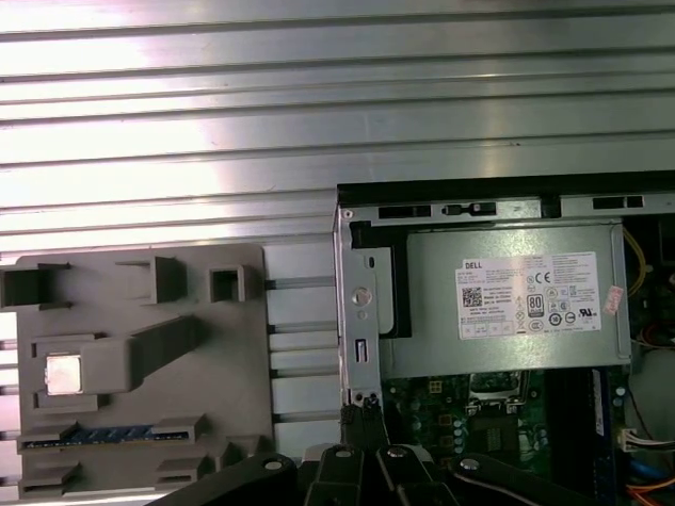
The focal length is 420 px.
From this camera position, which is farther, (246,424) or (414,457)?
(246,424)

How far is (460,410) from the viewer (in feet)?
1.173

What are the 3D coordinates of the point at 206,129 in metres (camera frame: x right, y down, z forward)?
(-0.119, -0.113, 0.384)

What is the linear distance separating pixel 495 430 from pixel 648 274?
0.178 m

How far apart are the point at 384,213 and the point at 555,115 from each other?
0.275 m

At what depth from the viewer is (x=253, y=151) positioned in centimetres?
38.4

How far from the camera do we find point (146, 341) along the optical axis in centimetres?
26.6

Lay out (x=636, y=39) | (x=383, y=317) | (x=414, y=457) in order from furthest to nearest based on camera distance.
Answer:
(x=636, y=39) → (x=383, y=317) → (x=414, y=457)

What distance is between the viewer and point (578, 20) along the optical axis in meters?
0.397

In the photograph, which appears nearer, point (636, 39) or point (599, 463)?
point (599, 463)

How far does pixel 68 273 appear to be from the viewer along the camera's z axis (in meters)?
0.369

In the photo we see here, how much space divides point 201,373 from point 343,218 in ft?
0.763

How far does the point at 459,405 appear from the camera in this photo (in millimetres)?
358

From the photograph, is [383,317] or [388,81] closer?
[383,317]

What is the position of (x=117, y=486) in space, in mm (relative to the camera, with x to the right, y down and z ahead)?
(-191, 203, 360)

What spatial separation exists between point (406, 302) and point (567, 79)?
12.55 inches

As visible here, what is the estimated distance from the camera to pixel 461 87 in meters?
0.391

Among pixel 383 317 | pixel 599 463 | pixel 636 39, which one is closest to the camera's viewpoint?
pixel 383 317

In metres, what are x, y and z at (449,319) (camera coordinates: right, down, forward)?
(0.059, 0.035, 0.222)

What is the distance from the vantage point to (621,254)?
0.739 ft

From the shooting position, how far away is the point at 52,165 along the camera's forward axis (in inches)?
14.95

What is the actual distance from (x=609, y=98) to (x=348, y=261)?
1.134 ft

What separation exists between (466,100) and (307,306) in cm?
24.0
